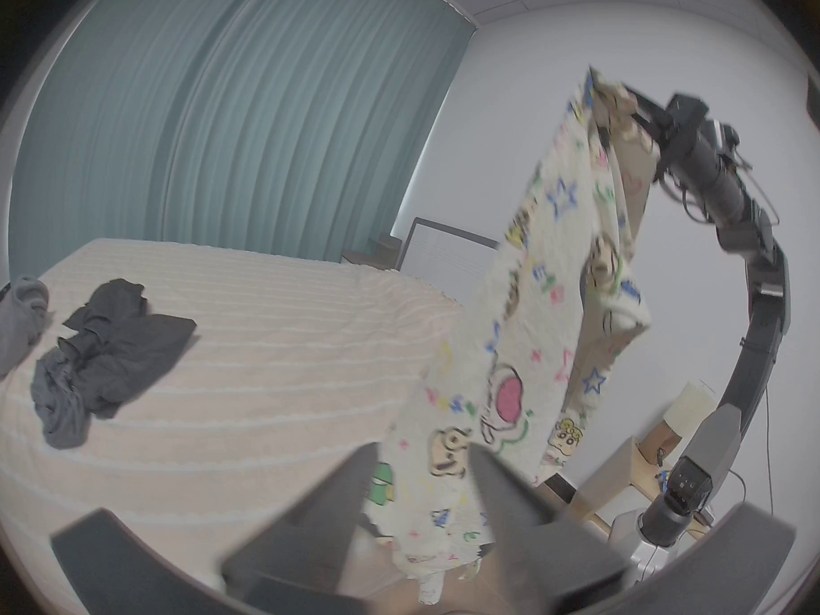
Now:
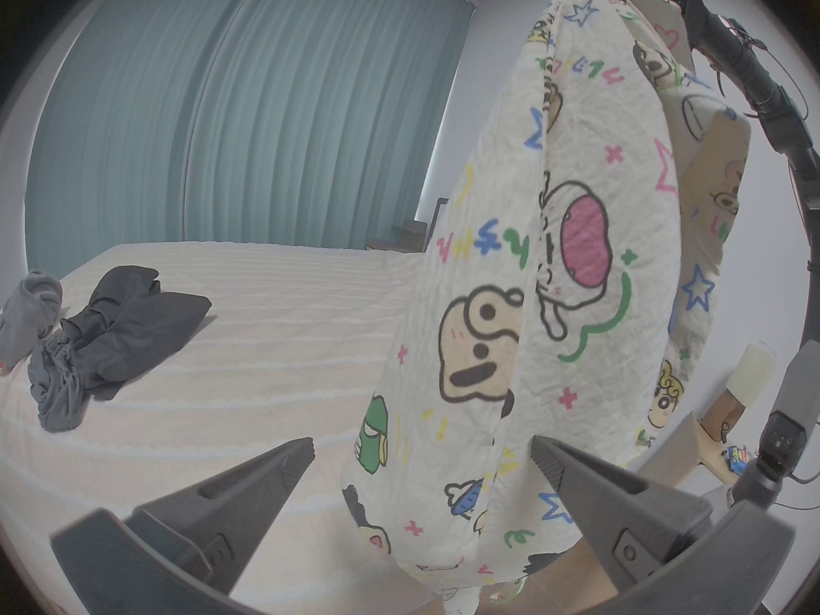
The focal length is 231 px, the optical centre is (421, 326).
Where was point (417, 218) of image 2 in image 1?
[393, 234]
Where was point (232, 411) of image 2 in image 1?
[225, 431]
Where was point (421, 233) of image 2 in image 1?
[396, 250]
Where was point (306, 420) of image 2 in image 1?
[286, 440]
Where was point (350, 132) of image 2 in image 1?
[337, 144]
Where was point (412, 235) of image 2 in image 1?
[386, 250]
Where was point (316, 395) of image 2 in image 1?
[294, 418]
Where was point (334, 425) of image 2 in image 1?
[310, 444]
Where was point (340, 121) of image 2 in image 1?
[328, 132]
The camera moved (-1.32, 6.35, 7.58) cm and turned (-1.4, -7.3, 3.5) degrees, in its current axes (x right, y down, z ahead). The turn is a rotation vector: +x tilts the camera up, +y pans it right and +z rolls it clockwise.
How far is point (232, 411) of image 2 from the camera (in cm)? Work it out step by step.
Same point in image 1: (225, 431)
Lens distortion: too large to triangulate
Depth ≈ 23.6 cm
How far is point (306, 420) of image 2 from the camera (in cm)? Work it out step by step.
Same point in image 1: (286, 440)
Lens distortion: too large to triangulate
Depth ≈ 26.3 cm
